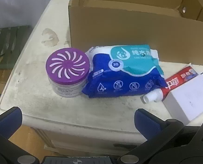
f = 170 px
Prompt: Say the depth of the round air freshener @ x=67, y=74. In cm, please. Number only.
Response: 23.2

Prompt: Could you work out the distance between the bench @ x=31, y=64 and the open cardboard box @ x=143, y=15 in cm? Number only.
Response: 20.8

Prompt: Could you check which is nearer to the camera, the bench @ x=31, y=64 or point x=2, y=109?
Response: point x=2, y=109

Prompt: Judge whether the open cardboard box @ x=143, y=15 lies more than 17 centimetres away from the camera. Write 1 for yes and 0 for no.
Response: 1

